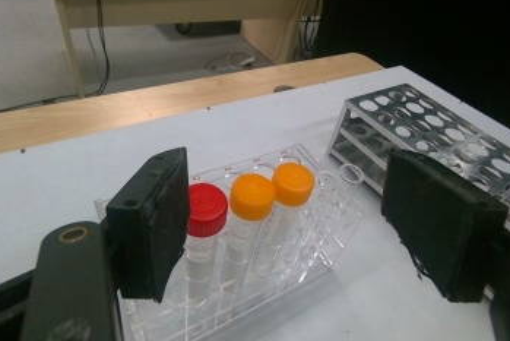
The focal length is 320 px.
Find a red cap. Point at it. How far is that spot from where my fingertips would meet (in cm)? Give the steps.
Where the fingertips would meet: at (282, 171), depth ≈ 11.2 cm
Red cap: at (208, 198), depth ≈ 13.2 cm
Ahead = object depth − fingertip depth = 13.2 − 11.2 = 2.0 cm
Right of the fingertips ≈ -2.9 cm
Down from the fingertips ≈ 1.2 cm
Straight-line distance = √(ahead² + right² + down²) = √(2.0² + (-2.9)² + 1.2²) = 3.7 cm
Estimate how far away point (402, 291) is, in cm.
25.4
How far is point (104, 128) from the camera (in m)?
0.376
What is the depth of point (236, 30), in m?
2.412
